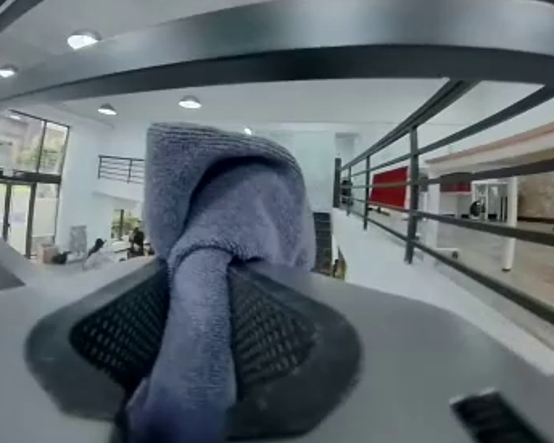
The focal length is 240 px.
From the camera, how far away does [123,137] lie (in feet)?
23.523

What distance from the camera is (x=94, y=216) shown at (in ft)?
25.301

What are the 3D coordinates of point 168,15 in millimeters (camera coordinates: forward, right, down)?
(3301, -1907, -4004)

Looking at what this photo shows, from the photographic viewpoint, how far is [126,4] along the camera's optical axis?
2.692m

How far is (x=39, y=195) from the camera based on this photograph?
5.572m

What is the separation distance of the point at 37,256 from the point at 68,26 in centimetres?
738.4

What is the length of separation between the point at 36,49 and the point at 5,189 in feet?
14.638

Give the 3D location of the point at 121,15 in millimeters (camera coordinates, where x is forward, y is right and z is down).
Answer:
(2965, -2876, -4019)

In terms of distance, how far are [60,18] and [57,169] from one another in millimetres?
5431

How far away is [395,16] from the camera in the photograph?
0.573 feet

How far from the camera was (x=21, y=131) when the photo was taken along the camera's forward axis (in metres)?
4.382

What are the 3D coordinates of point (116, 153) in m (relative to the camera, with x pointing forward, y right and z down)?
(7.274, -5.703, -2.207)

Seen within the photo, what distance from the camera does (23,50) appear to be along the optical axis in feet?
9.669

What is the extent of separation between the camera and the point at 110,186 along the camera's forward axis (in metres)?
7.291

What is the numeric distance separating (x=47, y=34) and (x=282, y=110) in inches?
254.76

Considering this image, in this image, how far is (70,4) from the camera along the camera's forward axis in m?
2.176
